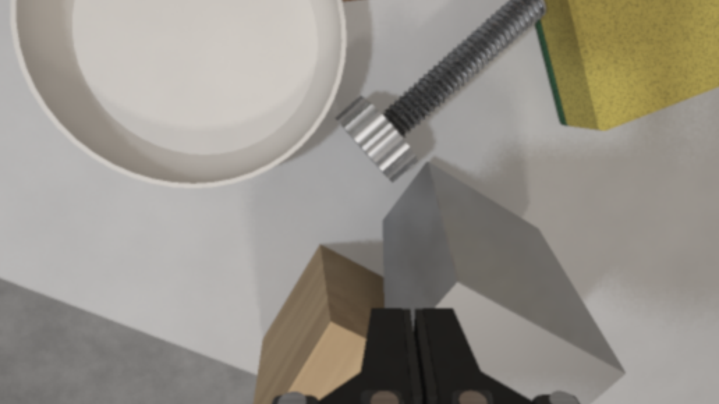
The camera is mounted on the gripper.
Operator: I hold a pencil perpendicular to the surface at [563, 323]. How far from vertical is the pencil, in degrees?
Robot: 73
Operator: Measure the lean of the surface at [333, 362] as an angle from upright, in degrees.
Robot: 90
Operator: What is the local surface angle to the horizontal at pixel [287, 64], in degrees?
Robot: 0
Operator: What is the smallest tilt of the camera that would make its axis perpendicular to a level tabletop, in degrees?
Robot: 16
